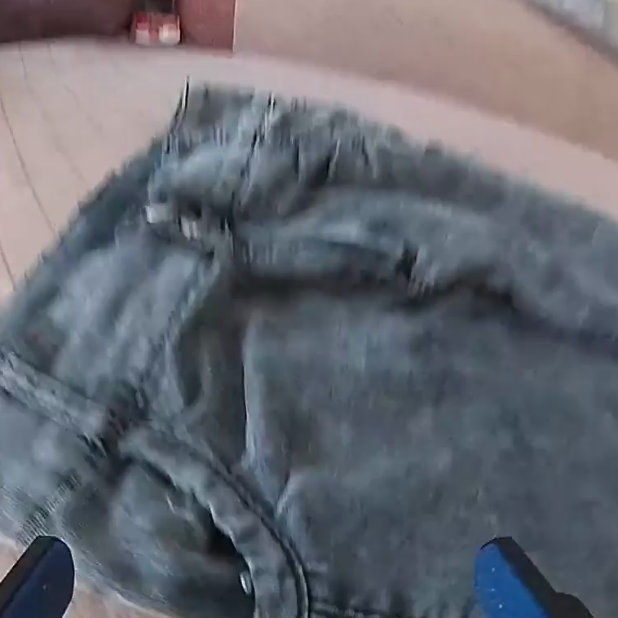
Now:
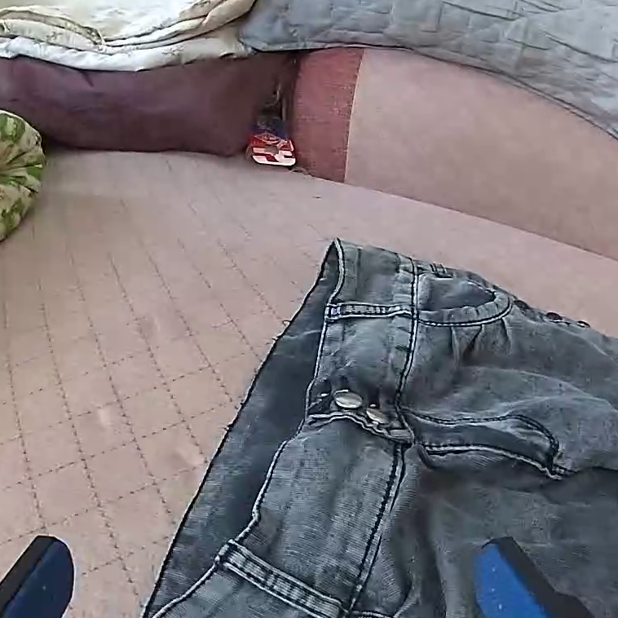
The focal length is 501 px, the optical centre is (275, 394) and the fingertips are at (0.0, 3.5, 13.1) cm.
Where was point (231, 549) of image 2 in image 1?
[1, 358]
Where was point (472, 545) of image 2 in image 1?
[297, 361]
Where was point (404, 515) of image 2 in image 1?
[204, 322]
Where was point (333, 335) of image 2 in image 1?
[168, 163]
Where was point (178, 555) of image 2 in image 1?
out of view
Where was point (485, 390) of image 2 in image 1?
[339, 211]
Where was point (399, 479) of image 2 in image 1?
[200, 282]
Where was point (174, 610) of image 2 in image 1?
out of view
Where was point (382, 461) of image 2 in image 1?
[185, 266]
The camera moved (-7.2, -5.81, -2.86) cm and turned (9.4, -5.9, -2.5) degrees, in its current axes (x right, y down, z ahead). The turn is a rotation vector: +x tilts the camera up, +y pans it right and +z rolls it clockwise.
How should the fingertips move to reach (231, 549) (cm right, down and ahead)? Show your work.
Same point in image 1: (1, 358)
Lens distortion: too large to triangulate
Depth by eye ≈ 22.5 cm
Right of the camera ≈ -2.1 cm
Down from the camera ≈ 7.2 cm
Offset = (right, down, depth) - fingertips = (-2.1, 7.2, 22.5) - (0.0, 3.5, 13.1) = (-2.1, 3.7, 9.4) cm
Is that point where the fingertips would close? no
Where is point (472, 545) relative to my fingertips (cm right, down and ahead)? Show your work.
Same point in image 1: (297, 361)
Lens distortion: too large to triangulate
Depth by eye ≈ 23.4 cm
Right of the camera ≈ 10.0 cm
Down from the camera ≈ 7.7 cm
Offset = (right, down, depth) - fingertips = (10.0, 7.7, 23.4) - (0.0, 3.5, 13.1) = (10.0, 4.2, 10.3) cm
Is that point where the fingertips would close? no
